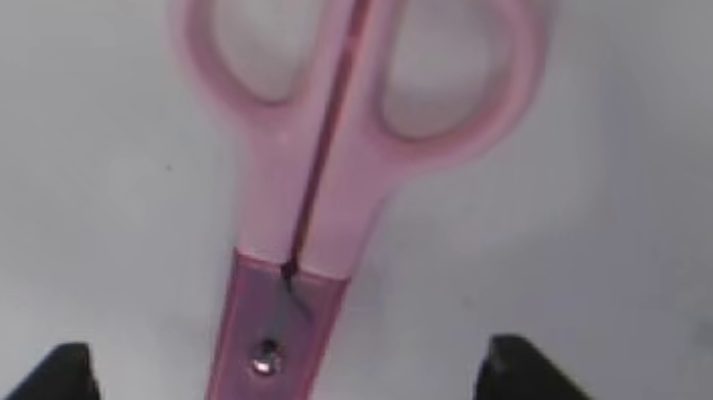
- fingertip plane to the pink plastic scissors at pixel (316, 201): 38 millimetres.
